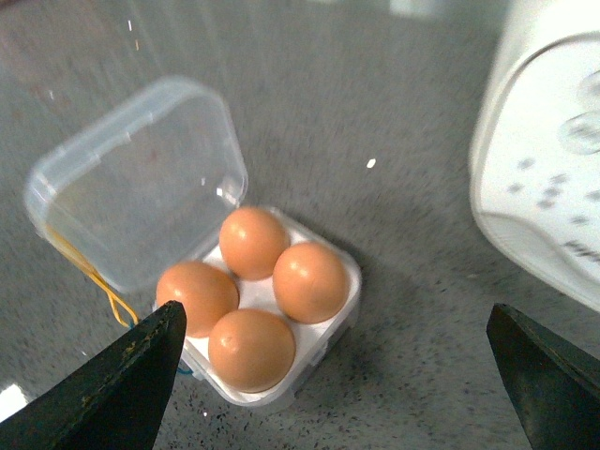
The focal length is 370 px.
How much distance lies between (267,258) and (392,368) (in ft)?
0.310

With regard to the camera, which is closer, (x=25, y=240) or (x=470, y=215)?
(x=470, y=215)

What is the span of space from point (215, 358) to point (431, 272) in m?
0.145

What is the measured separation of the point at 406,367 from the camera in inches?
8.24

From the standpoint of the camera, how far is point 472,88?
1.122 feet

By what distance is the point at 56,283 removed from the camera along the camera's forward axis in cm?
30.2

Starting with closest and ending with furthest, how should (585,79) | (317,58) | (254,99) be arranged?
(585,79)
(254,99)
(317,58)

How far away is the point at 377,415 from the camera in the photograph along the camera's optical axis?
198 mm

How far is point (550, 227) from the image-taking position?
0.579ft

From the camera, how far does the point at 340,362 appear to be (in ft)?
0.716

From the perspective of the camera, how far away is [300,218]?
29.2cm

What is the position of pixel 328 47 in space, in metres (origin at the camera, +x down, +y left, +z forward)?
(-0.221, -0.034, 0.450)

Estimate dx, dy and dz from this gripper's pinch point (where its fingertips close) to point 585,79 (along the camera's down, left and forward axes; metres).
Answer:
(-0.073, -0.087, 0.024)

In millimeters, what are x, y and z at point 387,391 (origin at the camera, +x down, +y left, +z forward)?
(89, -48, 204)

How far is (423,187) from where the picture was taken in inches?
11.21

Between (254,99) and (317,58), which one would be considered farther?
(317,58)

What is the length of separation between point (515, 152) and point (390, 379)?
13.3 cm

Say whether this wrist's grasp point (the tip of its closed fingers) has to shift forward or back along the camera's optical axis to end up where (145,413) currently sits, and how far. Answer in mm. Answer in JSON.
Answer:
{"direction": "back", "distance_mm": 19}

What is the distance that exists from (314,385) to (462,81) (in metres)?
0.307

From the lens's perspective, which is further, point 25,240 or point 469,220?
point 25,240

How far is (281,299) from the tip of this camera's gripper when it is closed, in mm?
103

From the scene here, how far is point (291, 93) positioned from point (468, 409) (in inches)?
13.22

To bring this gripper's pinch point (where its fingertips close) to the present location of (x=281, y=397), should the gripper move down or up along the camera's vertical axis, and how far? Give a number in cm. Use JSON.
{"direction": "down", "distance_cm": 6.9}

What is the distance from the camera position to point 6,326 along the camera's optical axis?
0.938ft

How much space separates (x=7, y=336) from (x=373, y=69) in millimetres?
408

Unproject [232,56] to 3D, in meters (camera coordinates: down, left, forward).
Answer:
(-0.228, 0.090, 0.488)

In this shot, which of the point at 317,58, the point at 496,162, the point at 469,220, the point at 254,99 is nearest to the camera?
the point at 496,162
